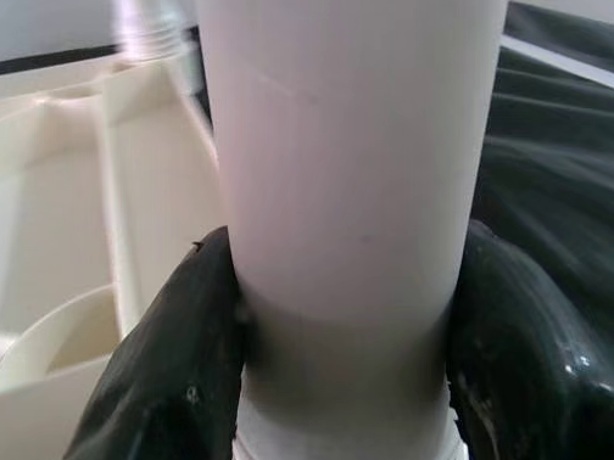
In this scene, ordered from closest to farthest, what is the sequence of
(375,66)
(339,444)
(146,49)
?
(375,66)
(339,444)
(146,49)

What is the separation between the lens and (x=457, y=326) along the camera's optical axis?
0.071m

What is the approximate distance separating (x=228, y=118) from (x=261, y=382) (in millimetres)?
42

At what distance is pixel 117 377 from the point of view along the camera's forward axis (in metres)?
0.062

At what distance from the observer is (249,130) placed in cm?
6.0

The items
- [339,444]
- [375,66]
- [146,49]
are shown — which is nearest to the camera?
[375,66]

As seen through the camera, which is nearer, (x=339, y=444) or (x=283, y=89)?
(x=283, y=89)

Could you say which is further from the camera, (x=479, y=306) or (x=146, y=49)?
(x=146, y=49)

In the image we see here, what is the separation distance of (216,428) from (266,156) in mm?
35

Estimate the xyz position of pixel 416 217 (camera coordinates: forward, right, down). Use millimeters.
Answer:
(62, 13, -2)

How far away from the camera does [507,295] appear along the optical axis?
6.4cm

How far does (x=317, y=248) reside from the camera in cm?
6.4

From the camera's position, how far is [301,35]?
5.5 centimetres

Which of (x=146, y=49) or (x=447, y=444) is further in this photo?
(x=146, y=49)

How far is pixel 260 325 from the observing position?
0.243ft

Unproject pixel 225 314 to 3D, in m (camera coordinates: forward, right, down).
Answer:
(0.069, -0.011, 0.012)

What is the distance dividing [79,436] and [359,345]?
3.7cm

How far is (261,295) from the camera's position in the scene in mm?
71

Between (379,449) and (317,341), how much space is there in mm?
23

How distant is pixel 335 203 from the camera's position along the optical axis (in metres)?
0.061

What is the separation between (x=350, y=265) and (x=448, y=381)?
1.02 inches

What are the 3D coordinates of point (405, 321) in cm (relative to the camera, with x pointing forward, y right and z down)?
(6.9, 1.3, 1.3)
